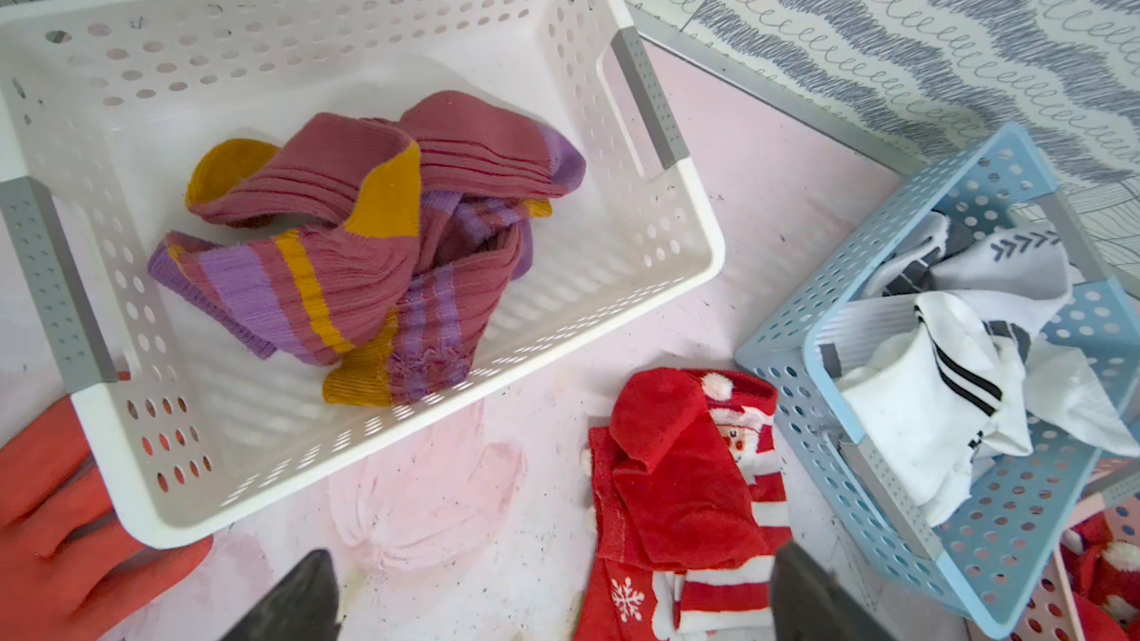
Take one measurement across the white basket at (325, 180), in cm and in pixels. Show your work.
Physical size ≈ 29.8 cm
Opposite edges: (32, 301), (644, 50)
Apparent size = √((644 − 32)² + (301 − 50)²) = 661 px
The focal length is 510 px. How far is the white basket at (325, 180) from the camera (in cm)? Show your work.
Distance = focal length × physical size ÷ apparent size = 510 × 29.8 ÷ 661 = 23.0 cm
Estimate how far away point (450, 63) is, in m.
0.342
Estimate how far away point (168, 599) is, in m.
0.251
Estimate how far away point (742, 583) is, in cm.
31.4
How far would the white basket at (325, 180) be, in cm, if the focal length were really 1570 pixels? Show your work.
Distance = focal length × physical size ÷ apparent size = 1570 × 29.8 ÷ 661 = 70.8 cm
